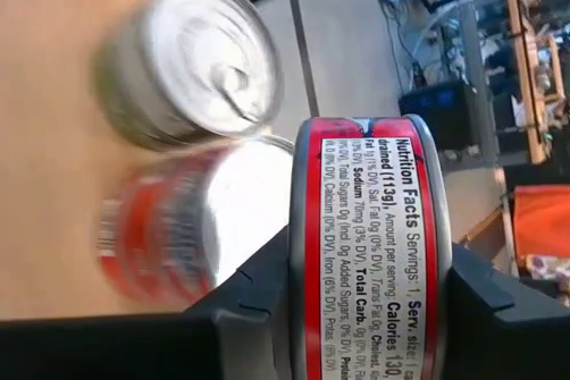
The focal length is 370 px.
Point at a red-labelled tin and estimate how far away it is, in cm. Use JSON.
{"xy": [368, 254], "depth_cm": 7.4}
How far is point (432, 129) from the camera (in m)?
2.631
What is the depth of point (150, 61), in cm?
16.5
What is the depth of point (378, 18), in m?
2.592
